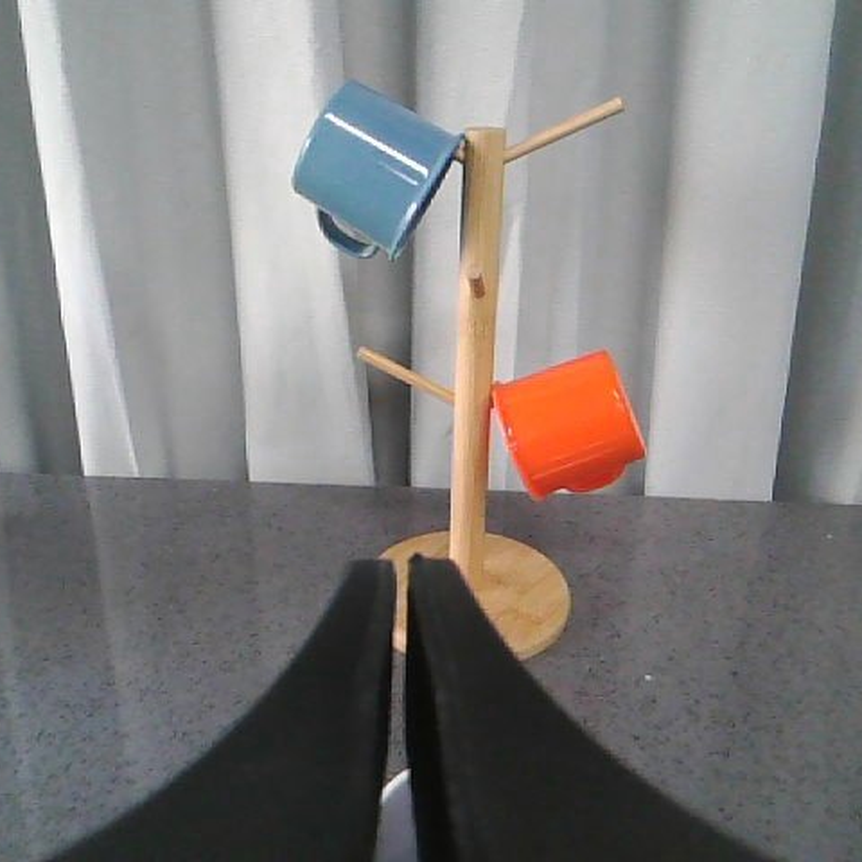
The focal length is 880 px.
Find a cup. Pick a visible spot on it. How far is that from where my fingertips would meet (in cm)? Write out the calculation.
Where the fingertips would meet: pixel (419, 653), depth ≈ 11.7 cm
Cup: pixel (372, 166), depth ≈ 44.2 cm
Ahead = object depth − fingertip depth = 44.2 − 11.7 = 32.5 cm
Right of the fingertips ≈ -1.5 cm
Down from the fingertips ≈ -15.4 cm
Distance = √(ahead² + right² + down²) = √(32.5² + (-1.5)² + (-15.4)²) = 36.0 cm
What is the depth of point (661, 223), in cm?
62.5
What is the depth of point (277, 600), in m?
0.564
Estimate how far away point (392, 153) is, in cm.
44.0
